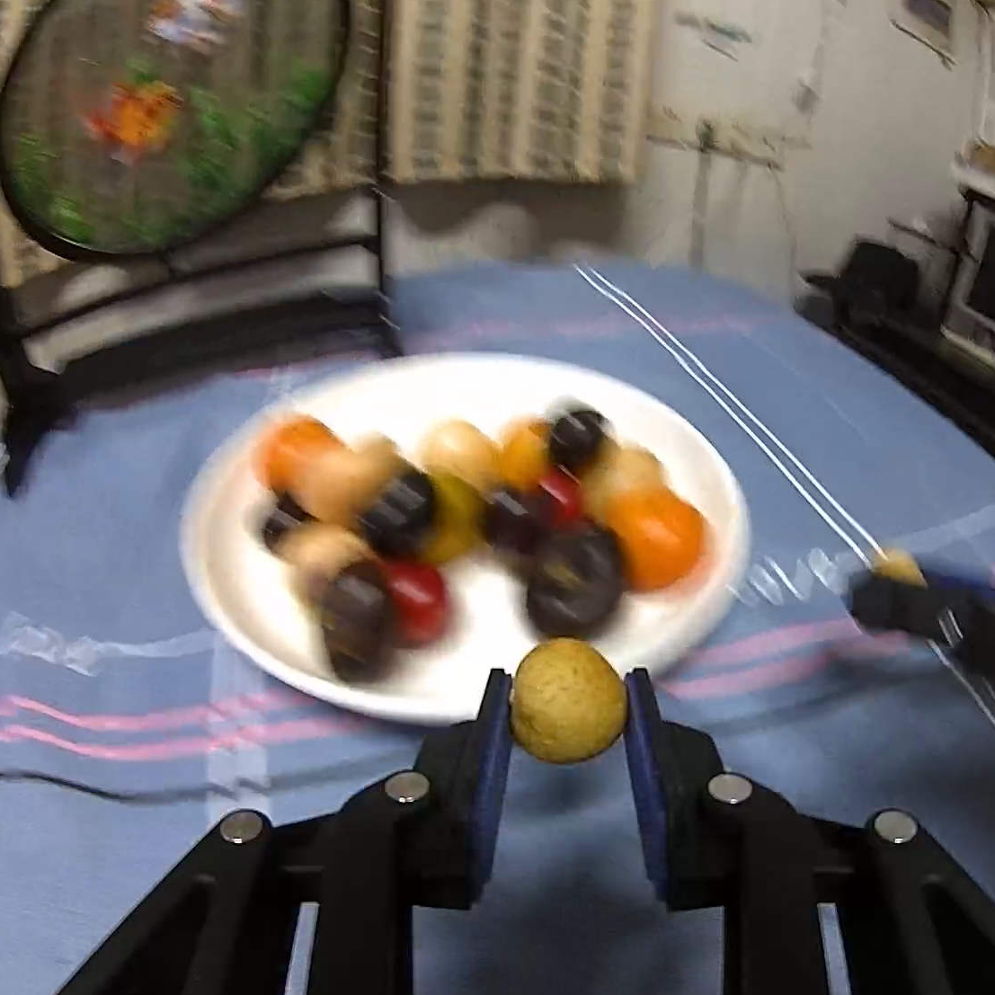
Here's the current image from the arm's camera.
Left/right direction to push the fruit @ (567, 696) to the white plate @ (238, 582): left.
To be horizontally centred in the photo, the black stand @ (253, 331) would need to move right.
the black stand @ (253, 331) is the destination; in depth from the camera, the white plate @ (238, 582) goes farther
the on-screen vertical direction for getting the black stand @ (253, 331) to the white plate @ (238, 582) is down
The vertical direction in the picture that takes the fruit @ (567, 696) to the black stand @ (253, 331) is up.
